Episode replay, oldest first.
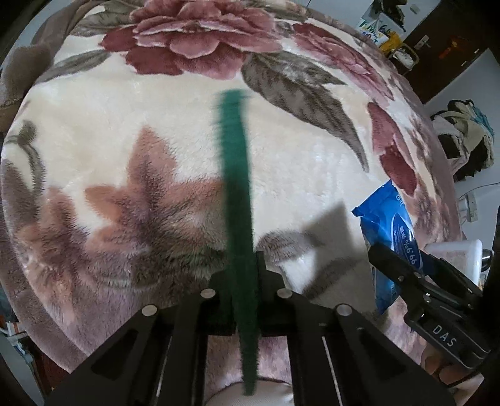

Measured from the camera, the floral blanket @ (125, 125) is 19.0 centimetres away.
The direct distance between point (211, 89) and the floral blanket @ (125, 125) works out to 14.4 centimetres.
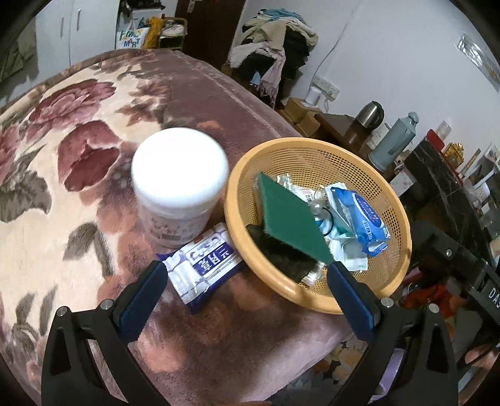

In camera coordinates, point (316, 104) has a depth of 142.0 centimetres.
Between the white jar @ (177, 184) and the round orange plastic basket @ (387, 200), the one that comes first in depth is the white jar.
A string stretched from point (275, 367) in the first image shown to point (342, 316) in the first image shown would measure 17.4 centimetres.
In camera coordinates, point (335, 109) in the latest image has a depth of 131.7 centimetres.
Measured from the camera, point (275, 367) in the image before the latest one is 16.4 centimetres away.
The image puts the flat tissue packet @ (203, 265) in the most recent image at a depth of 24.6 centimetres.
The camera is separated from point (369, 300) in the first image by 21.0 centimetres.
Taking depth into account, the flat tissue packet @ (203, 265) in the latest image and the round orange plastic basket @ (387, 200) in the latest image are 31.2 centimetres apart.
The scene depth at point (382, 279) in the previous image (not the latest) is 13.2 centimetres.
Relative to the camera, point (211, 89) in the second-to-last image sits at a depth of 25.8 centimetres.
